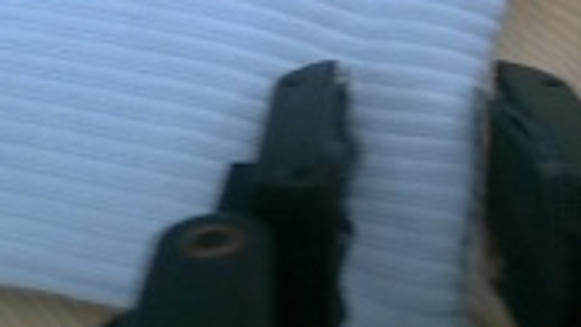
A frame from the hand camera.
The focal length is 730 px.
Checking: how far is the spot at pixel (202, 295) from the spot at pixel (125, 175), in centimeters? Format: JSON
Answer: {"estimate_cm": 3.5}
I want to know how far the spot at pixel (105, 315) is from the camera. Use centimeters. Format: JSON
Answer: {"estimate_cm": 10.2}
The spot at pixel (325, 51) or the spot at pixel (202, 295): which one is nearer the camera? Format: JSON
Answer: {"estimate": "spot at pixel (202, 295)"}
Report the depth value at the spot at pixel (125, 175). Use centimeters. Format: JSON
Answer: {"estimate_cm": 9.5}
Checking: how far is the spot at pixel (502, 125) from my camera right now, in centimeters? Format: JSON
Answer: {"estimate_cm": 8.4}
